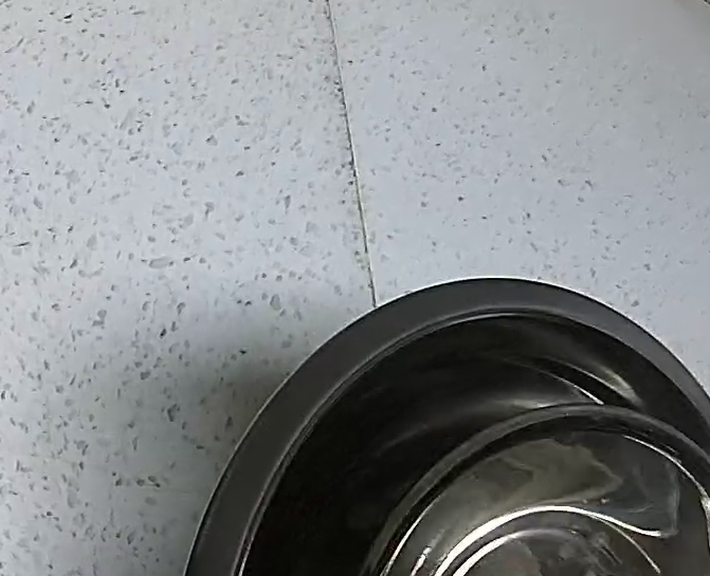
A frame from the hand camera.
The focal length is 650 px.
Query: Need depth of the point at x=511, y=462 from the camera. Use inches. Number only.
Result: 5.3
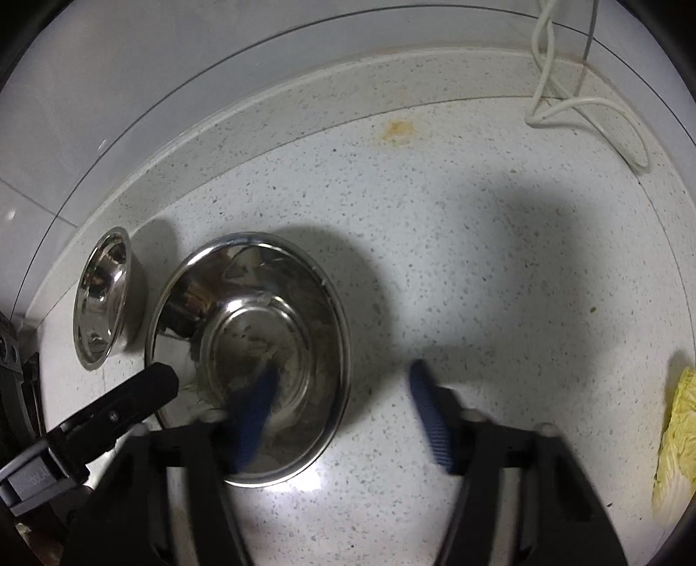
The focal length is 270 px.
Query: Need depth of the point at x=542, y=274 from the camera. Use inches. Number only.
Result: 4.2
